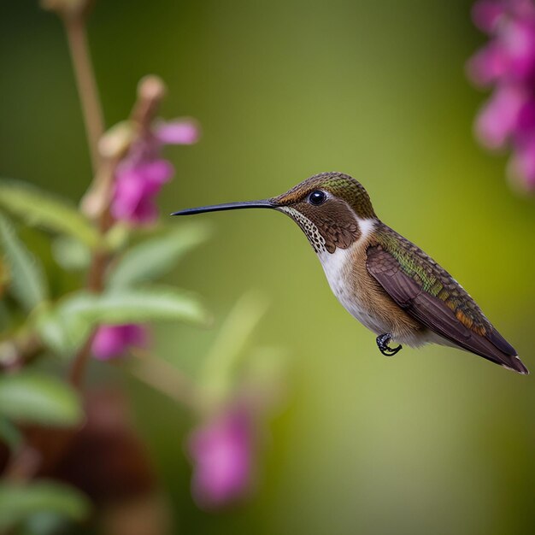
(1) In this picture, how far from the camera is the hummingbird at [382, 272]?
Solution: I'd estimate 0.269m.
